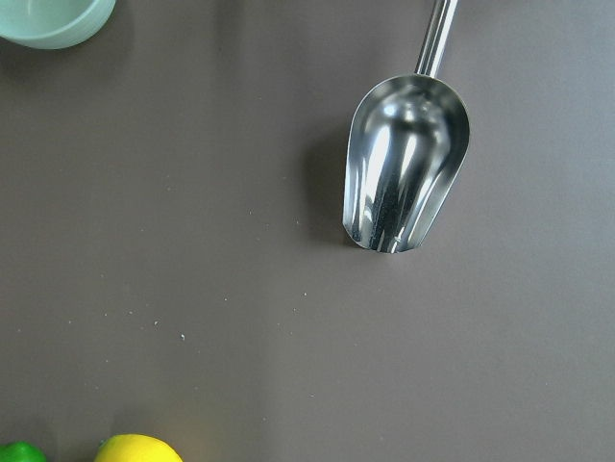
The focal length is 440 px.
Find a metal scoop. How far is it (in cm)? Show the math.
Location: (410, 125)
Endpoints: (392, 252), (422, 47)
Apparent size = √((422 - 392)² + (252 - 47)²) = 207 px
Actual size ≈ 17.0 cm
Depth = focal length × actual size / apparent size = 440 × 17.0 / 207 = 36.1 cm
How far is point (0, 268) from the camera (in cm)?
39.9
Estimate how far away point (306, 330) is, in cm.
38.6
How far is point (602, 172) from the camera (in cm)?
39.2
